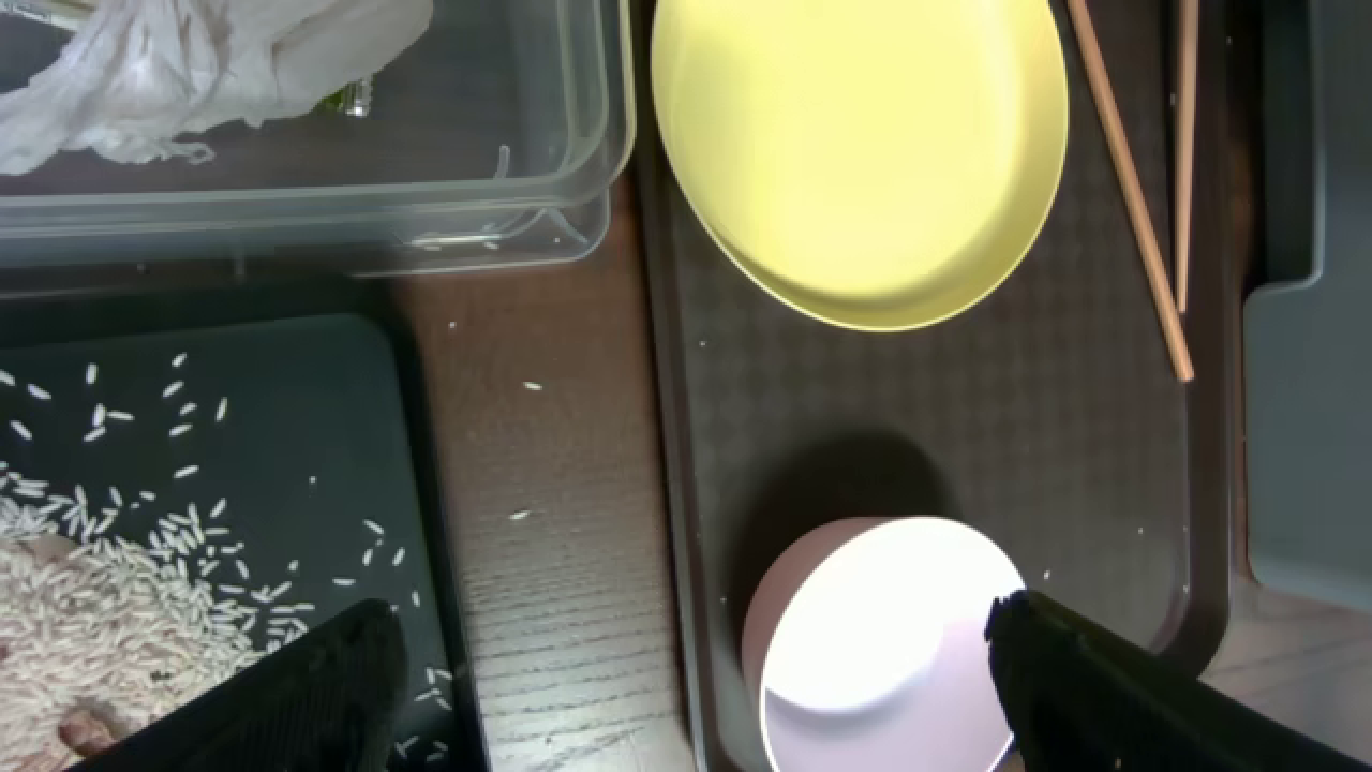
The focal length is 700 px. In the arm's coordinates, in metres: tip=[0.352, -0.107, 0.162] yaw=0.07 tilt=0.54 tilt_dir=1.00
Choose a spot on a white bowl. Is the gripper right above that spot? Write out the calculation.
White bowl: at (865, 644)
Spot straight below the gripper: (531, 463)
Error right in the image ~ 0.134 m
Error up in the image ~ -0.078 m
Image right, in the arm's axes = (cos(yaw), sin(yaw)) = (cos(0.07), sin(0.07)) = (0.998, 0.070)
Image up, in the arm's axes = (-sin(yaw), cos(yaw)) = (-0.070, 0.998)
Move = error right * image right + error up * image up = 0.134 * (0.998, 0.070) + (-0.078) * (-0.070, 0.998) = (0.139, -0.068) m
New position = tip + move = (0.352, -0.107) + (0.139, -0.068) = (0.491, -0.175) m
Distance to move = sqrt(0.139**2 + (-0.068)**2) = 0.155 m
Lined up (within 0.02 m)? 0.155 >= 0.02, so no
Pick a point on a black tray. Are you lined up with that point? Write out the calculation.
Black tray: at (1008, 419)
Spot straight below the gripper: (531, 463)
Error right in the image ~ 0.217 m
Error up in the image ~ 0.014 m
Image right, in the arm's axes = (cos(yaw), sin(yaw)) = (cos(0.07), sin(0.07)) = (0.998, 0.070)
Image up, in the arm's axes = (-sin(yaw), cos(yaw)) = (-0.070, 0.998)
Move = error right * image right + error up * image up = 0.217 * (0.998, 0.070) + 0.014 * (-0.070, 0.998) = (0.216, 0.029) m
New position = tip + move = (0.352, -0.107) + (0.216, 0.029) = (0.568, -0.078) m
Distance to move = sqrt(0.216**2 + 0.029**2) = 0.218 m
Lined up (within 0.02 m)? 0.218 >= 0.02, so no
